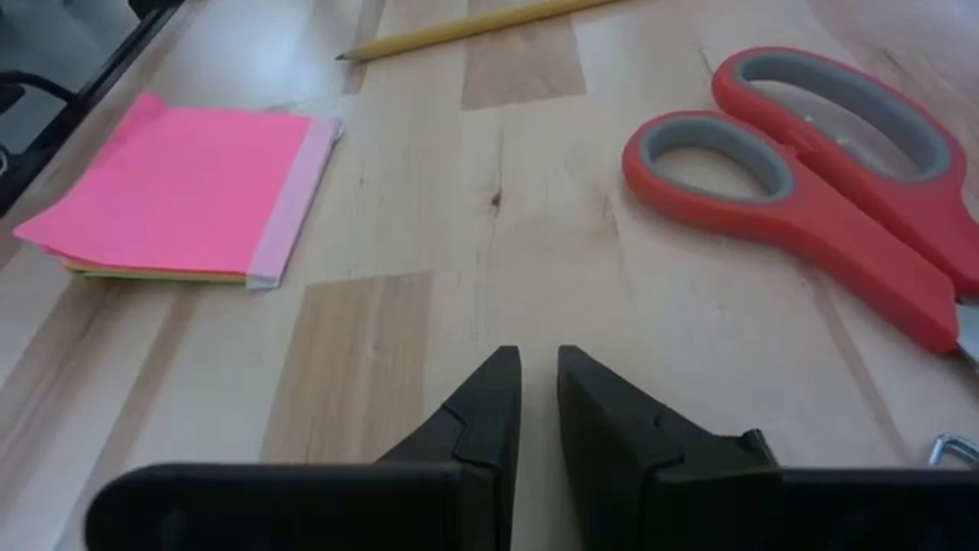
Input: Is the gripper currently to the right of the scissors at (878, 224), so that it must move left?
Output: No
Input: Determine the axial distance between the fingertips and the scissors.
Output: 0.6 inches ahead.
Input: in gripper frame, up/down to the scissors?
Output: Go 1.1 inches up.
